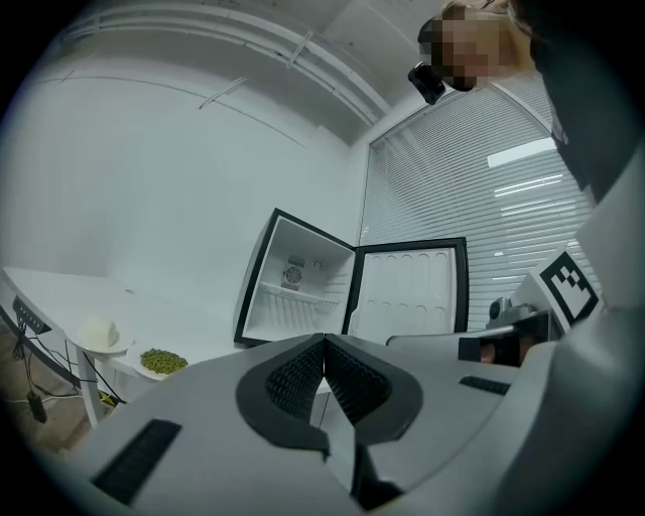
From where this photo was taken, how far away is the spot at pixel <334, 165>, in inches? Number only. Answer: 50.3
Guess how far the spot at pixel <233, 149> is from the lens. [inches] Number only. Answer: 32.0
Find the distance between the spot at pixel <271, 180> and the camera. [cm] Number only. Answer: 93.5
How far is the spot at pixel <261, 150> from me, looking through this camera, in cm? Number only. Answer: 92.3
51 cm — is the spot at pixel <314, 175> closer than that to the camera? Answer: No
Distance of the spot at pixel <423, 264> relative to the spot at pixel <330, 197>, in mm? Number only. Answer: 923
